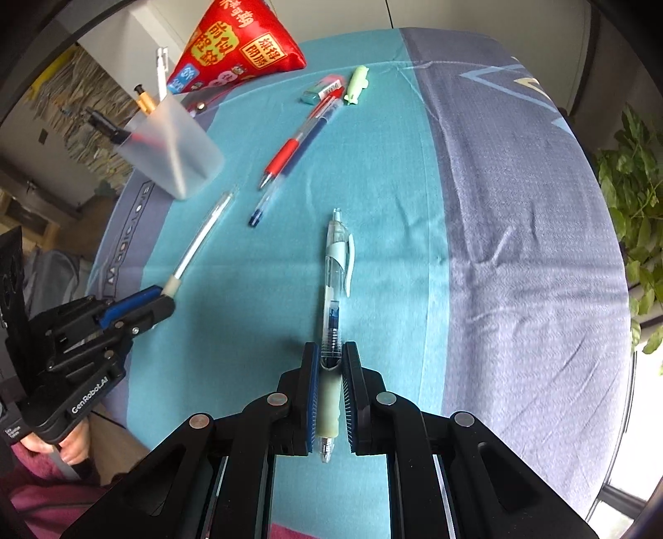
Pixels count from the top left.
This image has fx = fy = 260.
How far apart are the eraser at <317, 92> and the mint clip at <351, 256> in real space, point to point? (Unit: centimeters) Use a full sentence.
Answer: The actual distance between the eraser at <317, 92> and the mint clip at <351, 256> is close to 17.8 centimeters.
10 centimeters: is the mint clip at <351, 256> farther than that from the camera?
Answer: Yes
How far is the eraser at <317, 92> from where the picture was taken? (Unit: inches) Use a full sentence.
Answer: The range from the camera to the eraser at <317, 92> is 7.7 inches.
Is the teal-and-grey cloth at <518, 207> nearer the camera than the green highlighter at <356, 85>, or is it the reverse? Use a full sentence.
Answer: Checking the teal-and-grey cloth at <518, 207> against the green highlighter at <356, 85>, the one with less depth is the teal-and-grey cloth.
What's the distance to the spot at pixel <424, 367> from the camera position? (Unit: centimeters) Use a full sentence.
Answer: Looking through the camera, the spot at pixel <424, 367> is about 11.5 centimeters away.
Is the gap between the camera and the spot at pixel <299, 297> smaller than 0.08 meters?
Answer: No
